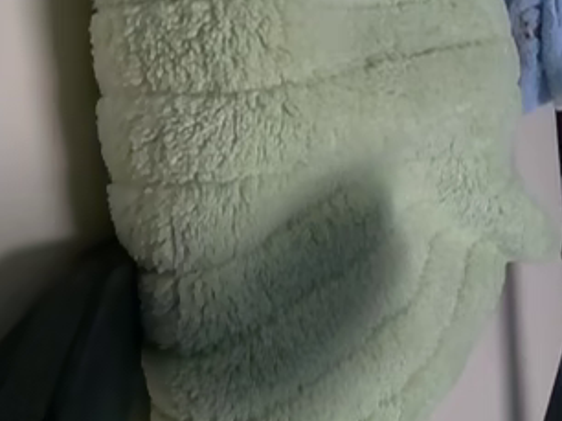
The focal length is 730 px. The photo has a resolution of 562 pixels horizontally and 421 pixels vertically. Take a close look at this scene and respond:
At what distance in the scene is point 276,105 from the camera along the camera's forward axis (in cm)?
11.3

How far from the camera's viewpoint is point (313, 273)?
122 mm

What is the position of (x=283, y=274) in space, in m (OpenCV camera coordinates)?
(0.000, 0.010, 0.118)

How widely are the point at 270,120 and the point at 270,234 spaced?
1.8 centimetres

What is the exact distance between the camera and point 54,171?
115mm

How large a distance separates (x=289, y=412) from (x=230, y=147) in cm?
4.4

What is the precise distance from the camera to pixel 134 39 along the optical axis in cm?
10.3

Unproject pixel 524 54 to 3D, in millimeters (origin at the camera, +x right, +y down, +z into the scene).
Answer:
(154, -99, 451)

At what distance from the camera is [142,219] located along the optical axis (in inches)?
4.24

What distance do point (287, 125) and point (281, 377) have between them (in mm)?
40

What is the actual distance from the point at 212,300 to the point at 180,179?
0.065 feet

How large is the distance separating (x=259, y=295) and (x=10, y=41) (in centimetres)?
5.4

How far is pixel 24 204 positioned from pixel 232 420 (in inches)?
1.81

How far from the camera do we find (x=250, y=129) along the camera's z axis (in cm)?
10.9

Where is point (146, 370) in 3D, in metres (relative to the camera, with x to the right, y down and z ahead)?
(-0.022, 0.025, 0.118)

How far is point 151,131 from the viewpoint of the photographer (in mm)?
105

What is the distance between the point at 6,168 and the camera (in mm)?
106

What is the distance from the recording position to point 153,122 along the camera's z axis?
0.105m
